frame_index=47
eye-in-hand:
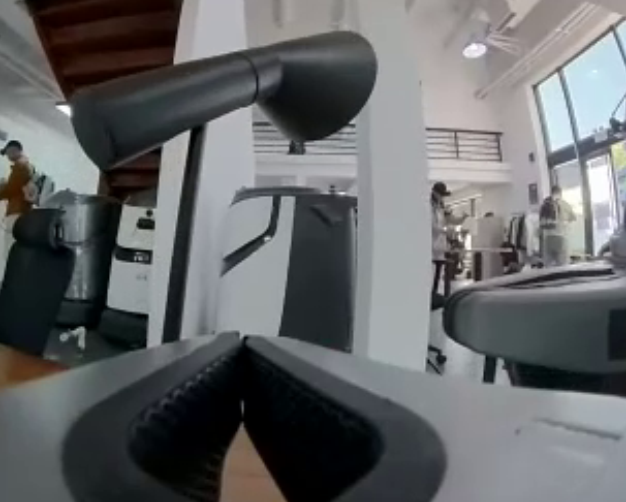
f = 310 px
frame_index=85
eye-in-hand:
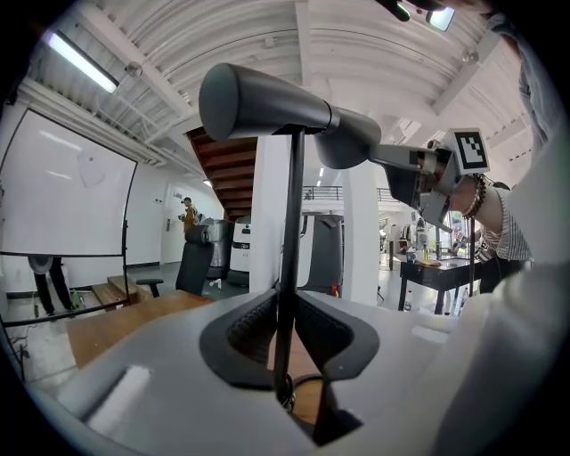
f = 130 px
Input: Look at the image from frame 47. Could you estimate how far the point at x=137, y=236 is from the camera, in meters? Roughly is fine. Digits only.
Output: 1.9
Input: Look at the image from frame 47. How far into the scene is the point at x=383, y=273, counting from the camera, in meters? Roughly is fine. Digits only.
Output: 1.1
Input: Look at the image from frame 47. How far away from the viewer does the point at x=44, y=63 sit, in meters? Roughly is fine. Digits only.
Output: 2.0
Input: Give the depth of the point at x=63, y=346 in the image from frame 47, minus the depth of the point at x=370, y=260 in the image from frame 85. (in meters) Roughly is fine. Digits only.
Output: 0.7
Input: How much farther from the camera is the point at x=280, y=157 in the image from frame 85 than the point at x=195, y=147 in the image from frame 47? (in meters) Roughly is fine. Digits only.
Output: 1.9
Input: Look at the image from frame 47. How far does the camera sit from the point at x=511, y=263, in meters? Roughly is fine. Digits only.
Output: 7.2
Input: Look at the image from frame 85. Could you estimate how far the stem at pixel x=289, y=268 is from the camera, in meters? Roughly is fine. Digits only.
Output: 0.1
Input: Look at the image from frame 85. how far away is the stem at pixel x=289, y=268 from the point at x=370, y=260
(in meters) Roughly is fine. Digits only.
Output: 1.0
